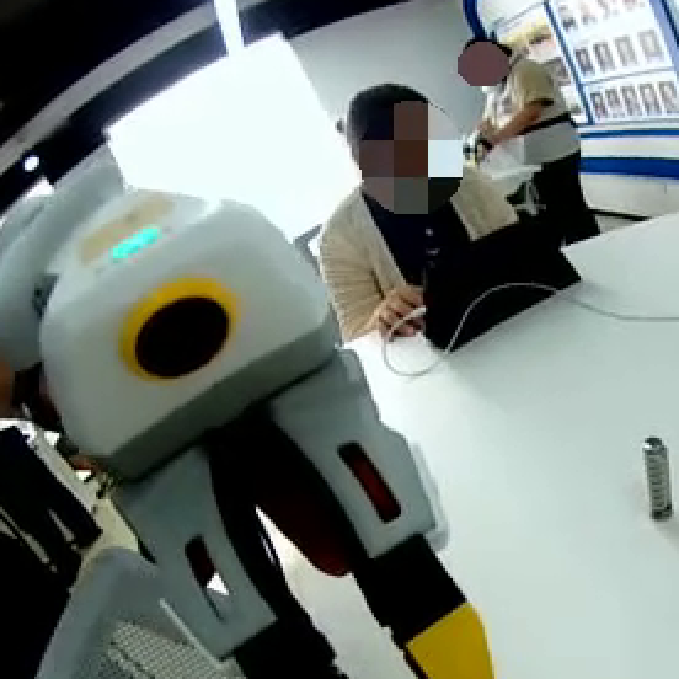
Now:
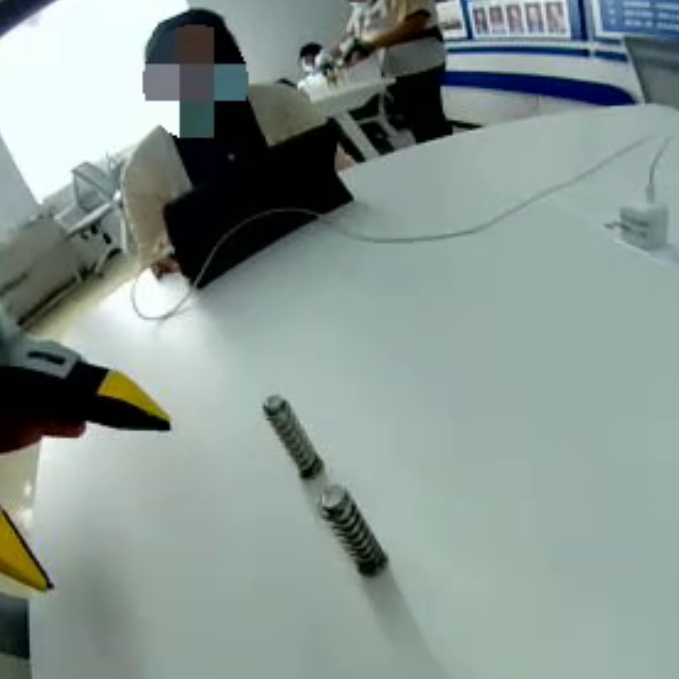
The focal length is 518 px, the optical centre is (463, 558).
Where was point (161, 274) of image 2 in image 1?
[393, 337]
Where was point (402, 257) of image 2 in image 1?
[661, 334]
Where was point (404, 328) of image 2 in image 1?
out of view
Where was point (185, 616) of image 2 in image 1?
[548, 640]
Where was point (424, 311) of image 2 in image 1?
out of view
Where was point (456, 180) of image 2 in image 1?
[673, 266]
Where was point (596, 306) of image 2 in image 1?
out of view
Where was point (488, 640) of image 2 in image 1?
out of view
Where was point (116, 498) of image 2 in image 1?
hidden
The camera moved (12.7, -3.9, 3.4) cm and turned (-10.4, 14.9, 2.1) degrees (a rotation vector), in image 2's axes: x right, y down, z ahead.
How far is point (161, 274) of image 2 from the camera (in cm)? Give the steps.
Same point in image 1: (393, 337)
Lens distortion: too large to triangulate
Estimated depth ≈ 53.7 cm
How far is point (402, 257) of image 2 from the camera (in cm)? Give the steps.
Same point in image 1: (661, 334)
Lens distortion: too large to triangulate
Estimated depth ≈ 41.3 cm
